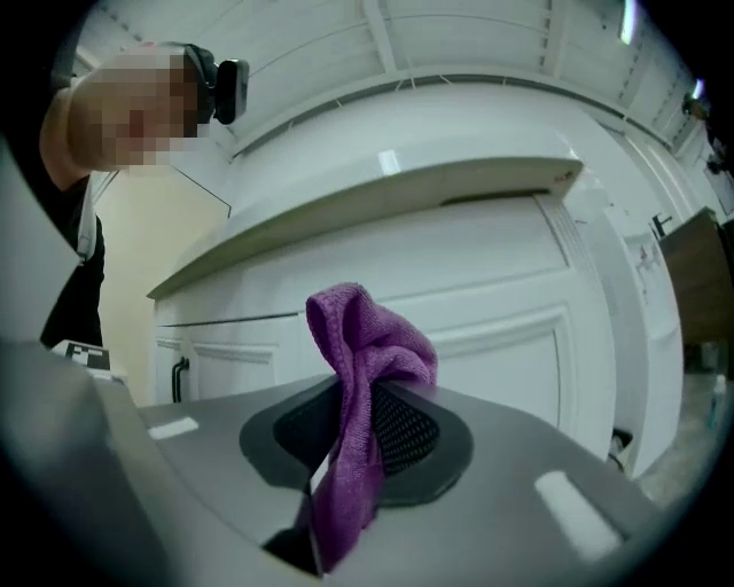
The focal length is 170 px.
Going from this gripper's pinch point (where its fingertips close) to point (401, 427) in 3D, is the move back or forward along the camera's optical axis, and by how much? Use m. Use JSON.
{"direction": "back", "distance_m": 0.039}

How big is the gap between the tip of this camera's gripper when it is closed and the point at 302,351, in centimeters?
8.7

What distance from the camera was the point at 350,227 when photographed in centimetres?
20.1

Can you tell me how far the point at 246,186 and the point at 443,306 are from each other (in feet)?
6.438

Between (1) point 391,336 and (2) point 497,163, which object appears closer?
(1) point 391,336

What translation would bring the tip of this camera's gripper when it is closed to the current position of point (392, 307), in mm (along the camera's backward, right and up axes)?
(-46, 32, 37)

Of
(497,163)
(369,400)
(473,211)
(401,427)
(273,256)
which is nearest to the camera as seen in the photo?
(401,427)

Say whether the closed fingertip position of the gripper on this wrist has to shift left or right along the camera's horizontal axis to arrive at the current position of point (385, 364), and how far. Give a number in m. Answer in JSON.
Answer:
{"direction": "right", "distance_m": 0.019}

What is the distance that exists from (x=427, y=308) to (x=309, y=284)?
131 mm

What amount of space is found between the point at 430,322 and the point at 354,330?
80mm

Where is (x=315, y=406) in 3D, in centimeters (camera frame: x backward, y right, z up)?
(-7.0, -2.2, -5.4)

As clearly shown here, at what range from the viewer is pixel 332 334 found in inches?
3.14

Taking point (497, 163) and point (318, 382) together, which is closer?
point (318, 382)

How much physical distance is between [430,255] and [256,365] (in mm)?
244

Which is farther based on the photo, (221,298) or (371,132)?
(371,132)

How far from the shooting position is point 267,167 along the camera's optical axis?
1302 mm

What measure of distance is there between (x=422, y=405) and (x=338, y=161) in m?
1.344

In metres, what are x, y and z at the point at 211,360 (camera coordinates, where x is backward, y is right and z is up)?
(-0.217, -0.249, -0.116)

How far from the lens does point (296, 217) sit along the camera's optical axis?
181mm

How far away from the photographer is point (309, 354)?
0.544 feet

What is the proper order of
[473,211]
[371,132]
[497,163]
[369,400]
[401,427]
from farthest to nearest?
[371,132] > [473,211] > [497,163] > [369,400] > [401,427]

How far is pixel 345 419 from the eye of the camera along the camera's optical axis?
0.085m

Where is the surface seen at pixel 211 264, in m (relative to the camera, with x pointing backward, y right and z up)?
(-0.243, -0.265, 0.044)

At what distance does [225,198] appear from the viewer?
1396 millimetres

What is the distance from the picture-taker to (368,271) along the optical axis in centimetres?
18.1

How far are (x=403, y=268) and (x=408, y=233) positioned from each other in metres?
0.042

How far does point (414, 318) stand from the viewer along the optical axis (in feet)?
0.473
